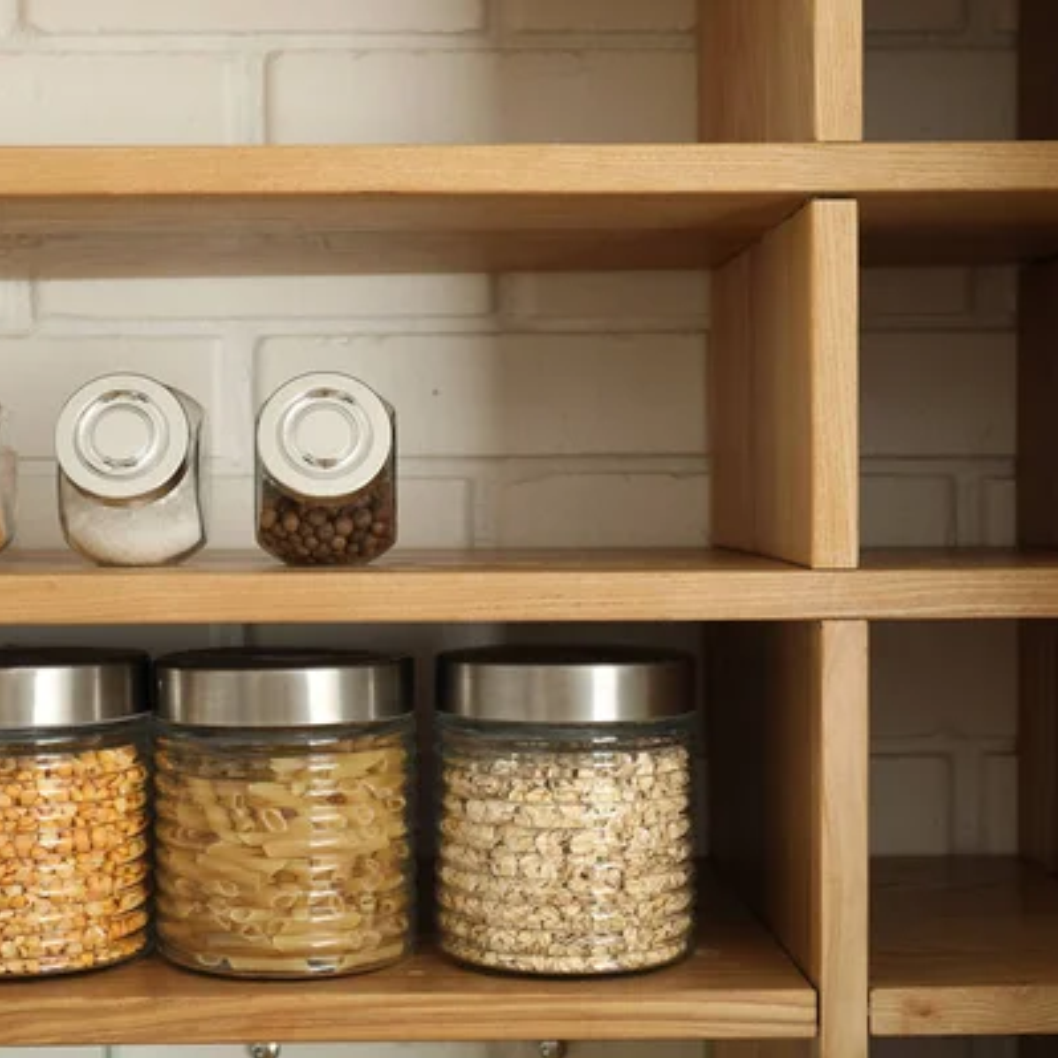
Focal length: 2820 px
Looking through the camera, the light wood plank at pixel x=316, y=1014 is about 1.21 m away.
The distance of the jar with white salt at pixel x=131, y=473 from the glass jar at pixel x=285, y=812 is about 0.16 m.
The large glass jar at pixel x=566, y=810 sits 1.22 m from the camera.
